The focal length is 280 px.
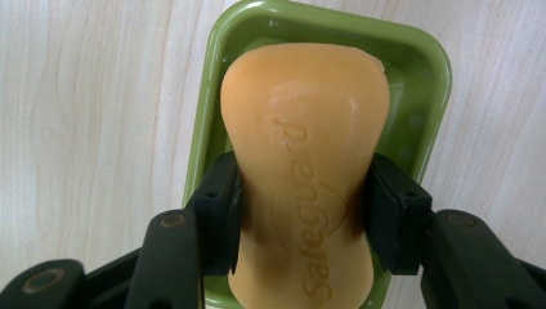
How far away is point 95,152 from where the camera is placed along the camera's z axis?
0.494 ft

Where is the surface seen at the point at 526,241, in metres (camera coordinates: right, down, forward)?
(0.134, 0.046, 0.147)

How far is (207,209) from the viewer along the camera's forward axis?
7.1 centimetres

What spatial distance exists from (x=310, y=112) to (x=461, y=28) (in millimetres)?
108

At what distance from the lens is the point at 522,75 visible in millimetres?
132

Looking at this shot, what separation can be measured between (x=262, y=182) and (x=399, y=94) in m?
0.079

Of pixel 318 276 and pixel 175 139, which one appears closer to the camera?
pixel 318 276

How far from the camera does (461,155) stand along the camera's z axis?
0.460 ft

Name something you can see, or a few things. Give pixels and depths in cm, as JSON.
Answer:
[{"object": "soap dish", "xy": [425, 97], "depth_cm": 10.6}]

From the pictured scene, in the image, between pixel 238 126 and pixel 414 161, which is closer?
pixel 238 126

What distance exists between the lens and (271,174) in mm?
79

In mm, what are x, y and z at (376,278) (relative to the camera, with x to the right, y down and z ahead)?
(37, 44, 99)

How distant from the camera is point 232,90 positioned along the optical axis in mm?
78

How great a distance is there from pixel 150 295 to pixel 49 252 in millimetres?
162

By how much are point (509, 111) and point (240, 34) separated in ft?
0.438

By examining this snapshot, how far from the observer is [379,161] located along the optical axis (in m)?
0.096

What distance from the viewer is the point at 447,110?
0.449ft

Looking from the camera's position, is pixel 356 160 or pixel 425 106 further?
pixel 425 106
